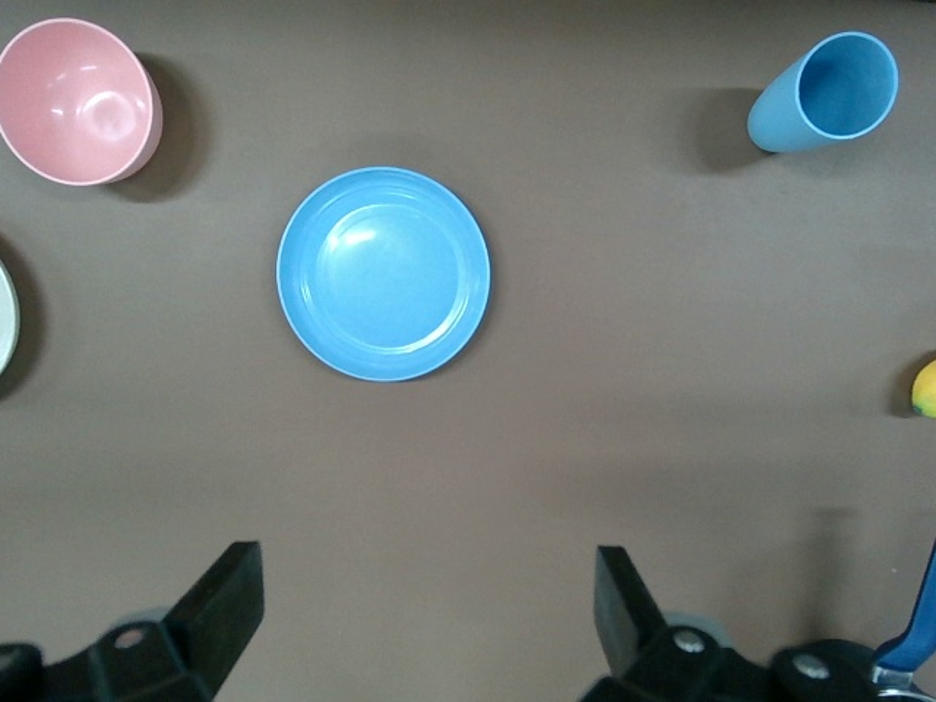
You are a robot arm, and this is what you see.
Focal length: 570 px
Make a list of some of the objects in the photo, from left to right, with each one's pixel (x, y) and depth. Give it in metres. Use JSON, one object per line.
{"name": "white plate", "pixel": [9, 307], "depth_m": 0.533}
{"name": "pink bowl", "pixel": [78, 107], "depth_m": 0.516}
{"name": "blue plate", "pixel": [383, 272], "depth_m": 0.541}
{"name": "blue cup", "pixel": [843, 88], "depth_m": 0.485}

